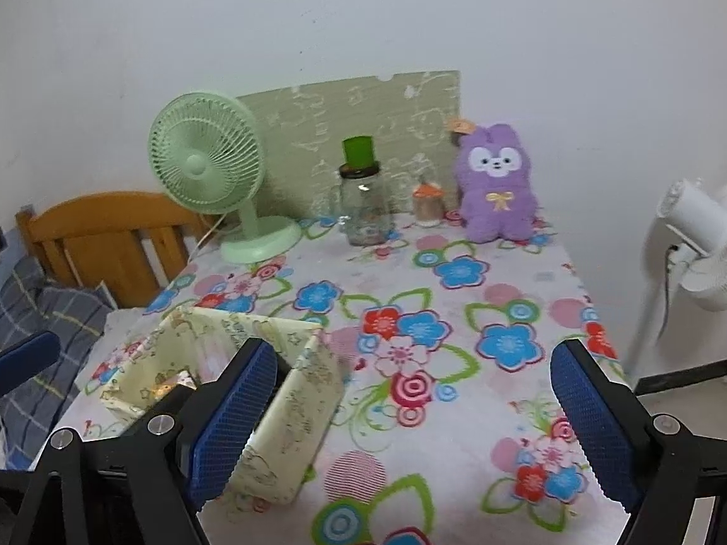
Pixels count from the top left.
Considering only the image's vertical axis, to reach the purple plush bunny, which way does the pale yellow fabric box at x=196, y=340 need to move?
up
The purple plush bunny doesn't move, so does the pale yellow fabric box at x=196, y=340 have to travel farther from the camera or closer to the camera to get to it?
farther
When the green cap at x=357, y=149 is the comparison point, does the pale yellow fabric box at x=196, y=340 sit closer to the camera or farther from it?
closer
